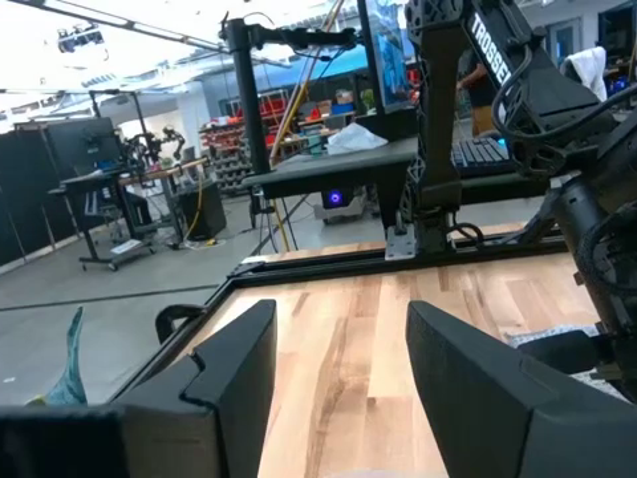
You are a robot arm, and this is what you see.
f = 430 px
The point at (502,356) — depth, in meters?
Estimated at 0.074 meters.
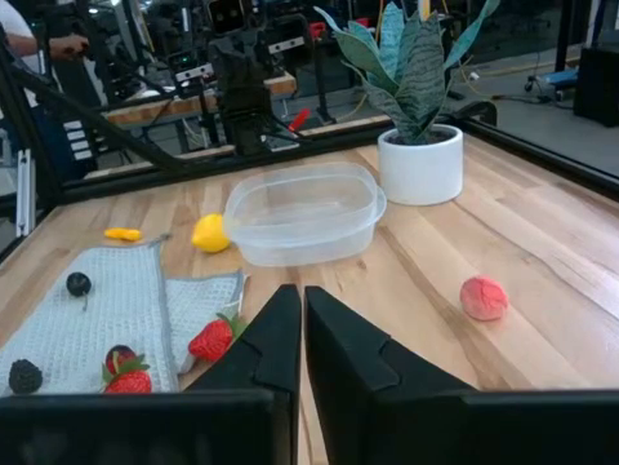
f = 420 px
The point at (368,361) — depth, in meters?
Estimated at 0.069 meters.
